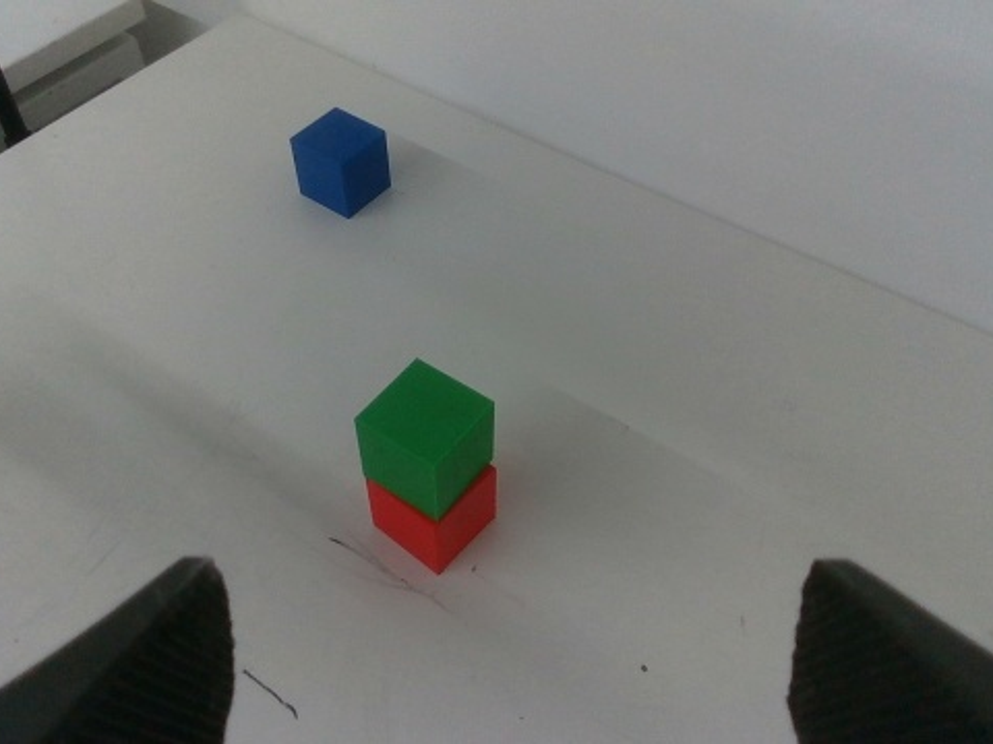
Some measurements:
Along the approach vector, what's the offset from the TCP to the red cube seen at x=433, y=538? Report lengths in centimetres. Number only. 32.7
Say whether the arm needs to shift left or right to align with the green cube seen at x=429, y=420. left
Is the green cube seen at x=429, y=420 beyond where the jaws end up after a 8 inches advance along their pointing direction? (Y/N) Y.
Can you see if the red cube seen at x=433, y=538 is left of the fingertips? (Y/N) Y.
